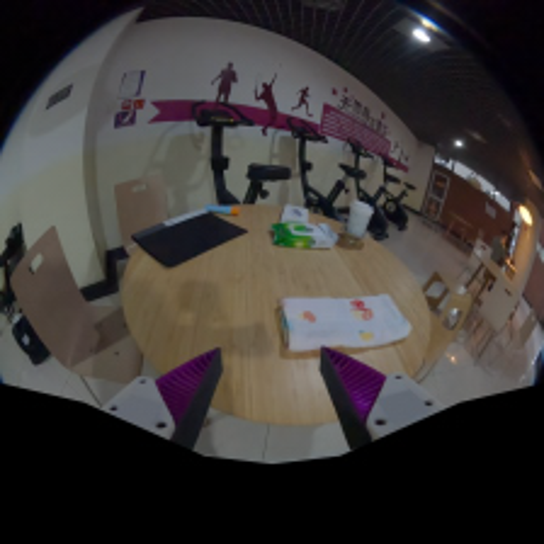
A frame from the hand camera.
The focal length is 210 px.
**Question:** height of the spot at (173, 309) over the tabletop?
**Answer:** Its height is 0.0 inches.

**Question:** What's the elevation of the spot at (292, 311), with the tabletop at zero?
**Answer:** Its height is 0.8 inches.

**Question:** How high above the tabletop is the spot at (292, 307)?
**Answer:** Its height is 0.8 inches.

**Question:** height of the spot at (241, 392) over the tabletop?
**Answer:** Its height is 0.0 inches.

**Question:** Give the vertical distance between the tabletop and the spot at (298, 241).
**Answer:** Its height is 0.7 inches.

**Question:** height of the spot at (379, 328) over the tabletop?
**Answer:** Its height is 0.7 inches.

